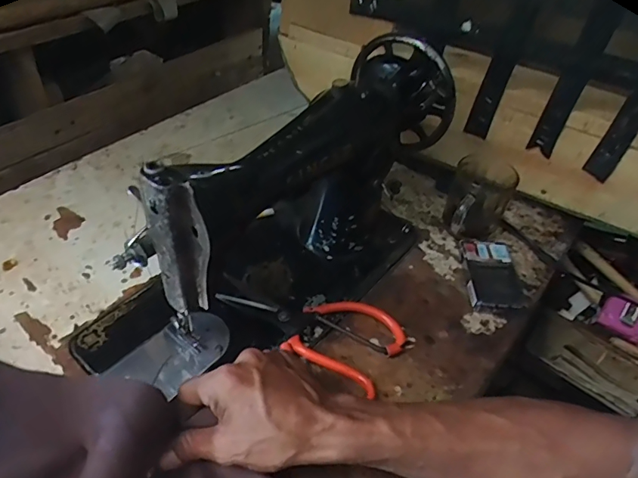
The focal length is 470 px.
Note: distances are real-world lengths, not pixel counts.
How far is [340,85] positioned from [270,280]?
0.216 meters

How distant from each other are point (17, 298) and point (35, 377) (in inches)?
4.27

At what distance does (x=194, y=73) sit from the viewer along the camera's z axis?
88.3 centimetres

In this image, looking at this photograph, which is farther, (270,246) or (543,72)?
(543,72)

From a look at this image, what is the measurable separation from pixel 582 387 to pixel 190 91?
801 millimetres

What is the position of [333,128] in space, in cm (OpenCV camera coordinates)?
(1.4, -10.1, 42.8)

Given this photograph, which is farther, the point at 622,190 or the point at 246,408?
the point at 622,190

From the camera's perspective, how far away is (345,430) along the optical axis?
33.0cm

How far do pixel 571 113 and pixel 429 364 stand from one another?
1.132 feet

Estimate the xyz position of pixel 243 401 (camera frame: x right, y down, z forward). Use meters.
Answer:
(-0.054, 0.117, 0.334)

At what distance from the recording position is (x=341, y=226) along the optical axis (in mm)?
525

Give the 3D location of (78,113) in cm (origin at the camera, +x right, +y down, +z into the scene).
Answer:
(-37.6, -19.7, 73.1)

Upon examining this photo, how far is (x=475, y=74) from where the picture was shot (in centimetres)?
58.1

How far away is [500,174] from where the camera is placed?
1.859 ft

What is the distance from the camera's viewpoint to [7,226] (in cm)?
53.6

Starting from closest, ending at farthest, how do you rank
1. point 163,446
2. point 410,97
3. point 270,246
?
1. point 163,446
2. point 410,97
3. point 270,246

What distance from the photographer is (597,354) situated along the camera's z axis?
574 millimetres

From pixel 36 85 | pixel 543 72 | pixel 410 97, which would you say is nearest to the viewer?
pixel 410 97

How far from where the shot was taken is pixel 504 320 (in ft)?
1.598

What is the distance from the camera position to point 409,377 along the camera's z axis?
438 mm

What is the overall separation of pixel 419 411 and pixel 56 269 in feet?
1.306

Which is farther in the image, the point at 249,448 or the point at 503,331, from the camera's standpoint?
the point at 503,331

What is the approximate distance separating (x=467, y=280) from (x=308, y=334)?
0.626 ft
